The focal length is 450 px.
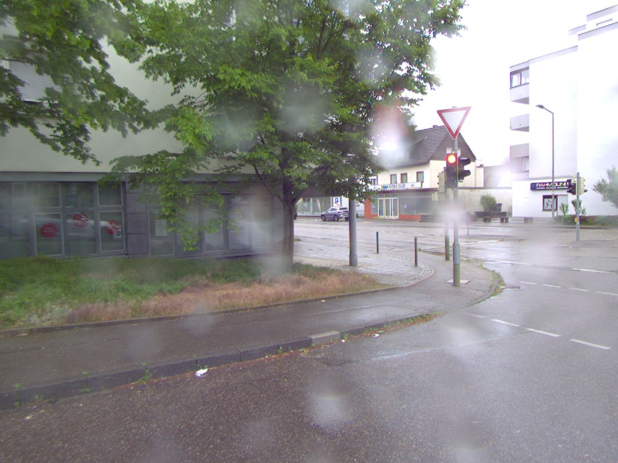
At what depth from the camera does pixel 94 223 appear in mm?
11189

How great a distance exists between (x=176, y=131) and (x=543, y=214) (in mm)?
39186

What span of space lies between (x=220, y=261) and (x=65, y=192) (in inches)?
159

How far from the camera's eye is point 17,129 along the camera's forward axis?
33.3 ft

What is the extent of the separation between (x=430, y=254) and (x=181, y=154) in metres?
12.2

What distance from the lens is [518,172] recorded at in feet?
143

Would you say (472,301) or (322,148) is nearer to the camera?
(472,301)

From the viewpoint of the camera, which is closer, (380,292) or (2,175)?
(380,292)

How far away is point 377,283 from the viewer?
9735 millimetres

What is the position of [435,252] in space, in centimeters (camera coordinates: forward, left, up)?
(1897, -544, -89)

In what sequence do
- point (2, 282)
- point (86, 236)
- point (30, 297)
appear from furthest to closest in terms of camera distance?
1. point (86, 236)
2. point (2, 282)
3. point (30, 297)

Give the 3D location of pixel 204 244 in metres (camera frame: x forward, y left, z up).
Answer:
(12.95, 2.99, -0.36)

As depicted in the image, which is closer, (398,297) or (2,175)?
(398,297)

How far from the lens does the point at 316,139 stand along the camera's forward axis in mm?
9614

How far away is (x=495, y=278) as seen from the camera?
11824 mm

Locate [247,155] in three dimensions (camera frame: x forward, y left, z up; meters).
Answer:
(7.65, 1.05, 1.25)

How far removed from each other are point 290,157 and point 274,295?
2465 millimetres

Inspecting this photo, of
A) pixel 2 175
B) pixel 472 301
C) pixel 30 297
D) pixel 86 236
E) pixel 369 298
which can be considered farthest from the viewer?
pixel 86 236

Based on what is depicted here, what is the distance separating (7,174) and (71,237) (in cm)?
190

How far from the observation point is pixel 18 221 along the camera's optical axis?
34.7 ft

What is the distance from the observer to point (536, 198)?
128 ft

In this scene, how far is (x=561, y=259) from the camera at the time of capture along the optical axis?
15.7m

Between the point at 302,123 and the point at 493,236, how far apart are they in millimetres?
19769
